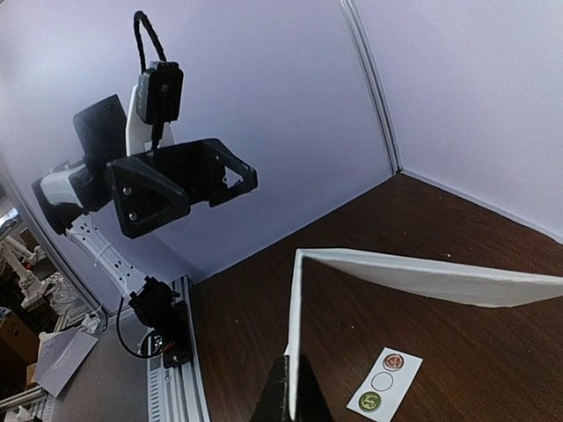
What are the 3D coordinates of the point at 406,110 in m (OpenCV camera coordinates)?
(0.332, -0.270, 0.743)

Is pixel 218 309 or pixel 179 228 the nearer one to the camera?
pixel 218 309

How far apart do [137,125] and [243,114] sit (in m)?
0.501

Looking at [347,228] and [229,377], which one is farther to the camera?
[347,228]

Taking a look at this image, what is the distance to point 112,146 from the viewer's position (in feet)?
0.917

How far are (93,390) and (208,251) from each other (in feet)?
1.592

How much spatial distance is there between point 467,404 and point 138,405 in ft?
1.871

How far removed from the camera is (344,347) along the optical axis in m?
0.448

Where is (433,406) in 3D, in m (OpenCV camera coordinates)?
(0.197, 0.264, 0.305)

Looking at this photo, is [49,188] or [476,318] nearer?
[476,318]

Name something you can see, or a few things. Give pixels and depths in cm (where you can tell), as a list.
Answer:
- strip (383,383): 36.5 cm
- letter (423,274)

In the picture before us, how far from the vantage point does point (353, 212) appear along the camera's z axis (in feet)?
2.567

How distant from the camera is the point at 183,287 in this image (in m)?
0.759

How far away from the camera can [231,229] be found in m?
0.799

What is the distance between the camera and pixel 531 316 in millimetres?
334

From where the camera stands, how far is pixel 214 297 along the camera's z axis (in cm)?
68.3

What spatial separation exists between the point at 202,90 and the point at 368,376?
2.217 feet

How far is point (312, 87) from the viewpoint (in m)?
0.748
